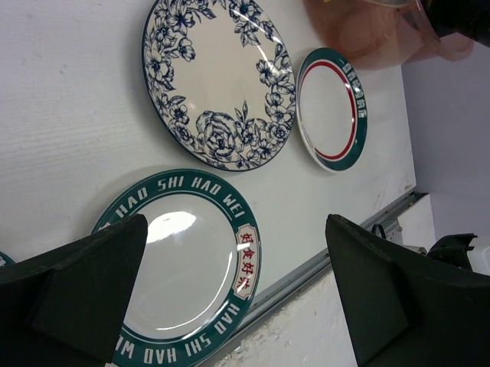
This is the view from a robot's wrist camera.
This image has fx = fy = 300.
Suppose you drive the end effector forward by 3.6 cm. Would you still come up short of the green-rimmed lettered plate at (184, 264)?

Yes

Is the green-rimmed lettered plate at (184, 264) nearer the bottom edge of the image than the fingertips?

Yes.

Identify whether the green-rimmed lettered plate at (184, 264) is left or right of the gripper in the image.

I'd say left.

